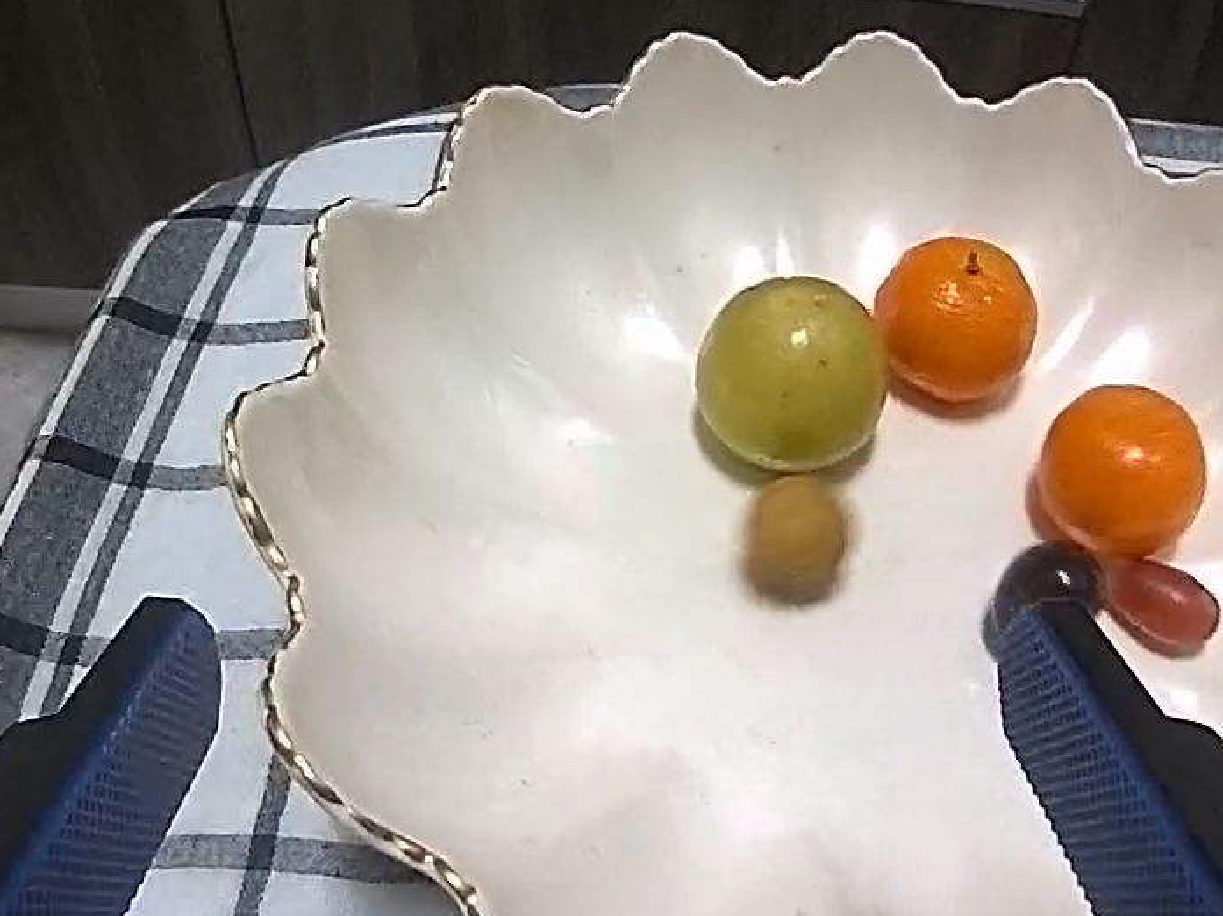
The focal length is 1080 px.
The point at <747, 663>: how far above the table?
Approx. 0.0 centimeters
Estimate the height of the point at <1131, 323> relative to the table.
Approx. 1.7 centimeters
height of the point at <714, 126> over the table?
Approx. 4.2 centimeters
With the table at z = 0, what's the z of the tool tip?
Approx. 10.7 centimeters
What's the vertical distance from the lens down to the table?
Approx. 22.4 centimeters
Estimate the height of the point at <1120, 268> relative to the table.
Approx. 2.6 centimeters
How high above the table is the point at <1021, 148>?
Approx. 4.2 centimeters
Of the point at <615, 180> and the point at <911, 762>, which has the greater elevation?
The point at <615, 180>
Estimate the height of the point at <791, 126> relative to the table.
Approx. 3.9 centimeters
